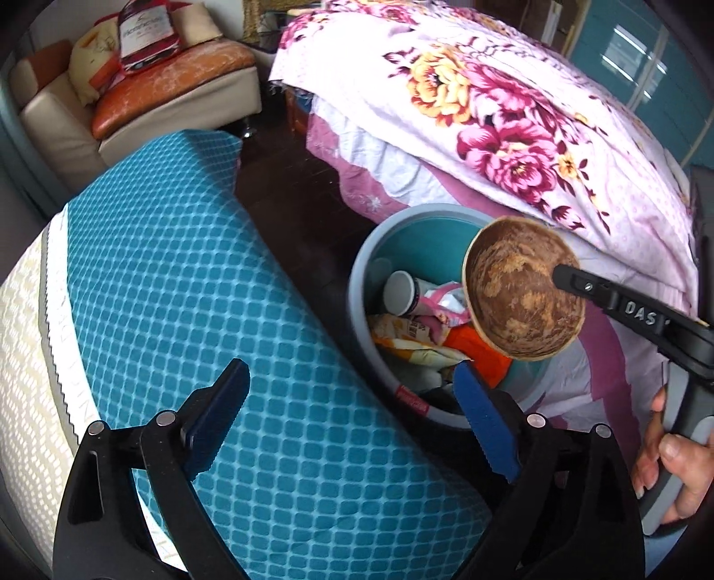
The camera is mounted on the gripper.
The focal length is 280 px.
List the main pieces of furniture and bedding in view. Cream and orange seat, cushions, floral bedcover, bed
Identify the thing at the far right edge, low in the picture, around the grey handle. It is a person's hand.
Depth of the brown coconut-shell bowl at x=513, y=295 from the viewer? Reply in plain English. From the viewpoint of this photo, the brown coconut-shell bowl at x=513, y=295 is 7.3 inches away.
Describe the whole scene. A wide-angle view of a room shows a hand working a black gripping tool that holds a brown bowl over a tub of mixed items. A teal checked surface fills the lower left, and a bed with a floral cover is at the upper right. A cream and orange seat with cushions stands in the far corner.
